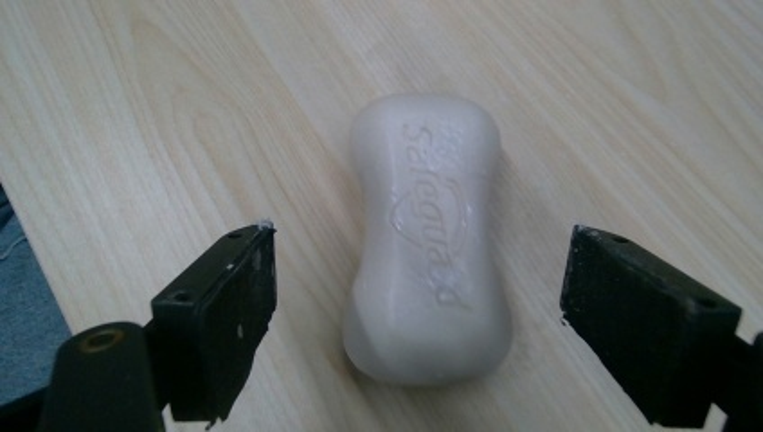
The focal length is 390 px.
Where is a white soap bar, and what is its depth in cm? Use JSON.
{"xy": [427, 321], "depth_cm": 10.9}
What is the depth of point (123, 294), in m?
0.136
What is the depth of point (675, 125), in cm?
16.4
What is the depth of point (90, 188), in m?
0.144
